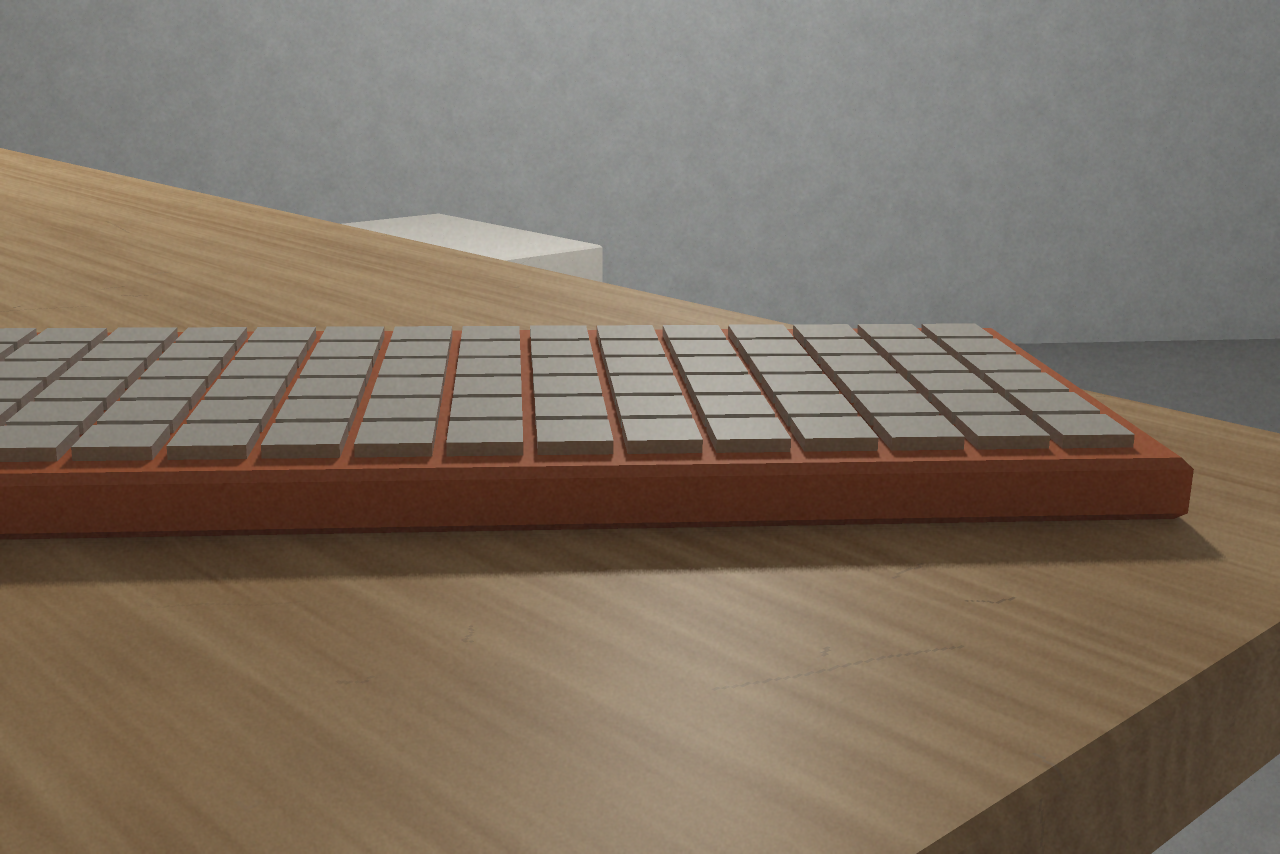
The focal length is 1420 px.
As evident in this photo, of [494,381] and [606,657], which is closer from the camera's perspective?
[606,657]

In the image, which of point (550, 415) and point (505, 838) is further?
point (550, 415)

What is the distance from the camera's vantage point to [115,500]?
0.284m

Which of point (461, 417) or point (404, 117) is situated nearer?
point (461, 417)

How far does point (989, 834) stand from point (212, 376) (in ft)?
0.754

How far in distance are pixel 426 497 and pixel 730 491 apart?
6.3 cm

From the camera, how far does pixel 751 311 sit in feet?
12.309

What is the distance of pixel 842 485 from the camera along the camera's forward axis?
296 millimetres

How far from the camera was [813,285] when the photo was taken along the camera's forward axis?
147.85 inches

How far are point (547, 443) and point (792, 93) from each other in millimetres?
3436

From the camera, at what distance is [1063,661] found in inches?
9.44

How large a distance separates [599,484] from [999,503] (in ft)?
0.280

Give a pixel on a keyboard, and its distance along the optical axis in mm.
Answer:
(553, 431), 305 mm

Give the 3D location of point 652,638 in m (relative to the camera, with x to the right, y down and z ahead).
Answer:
(0.002, 0.037, 0.246)

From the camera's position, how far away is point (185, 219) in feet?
2.286

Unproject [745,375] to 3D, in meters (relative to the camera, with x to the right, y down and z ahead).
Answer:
(0.026, -0.013, 0.353)

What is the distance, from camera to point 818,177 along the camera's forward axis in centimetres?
367.4

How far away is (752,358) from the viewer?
370mm
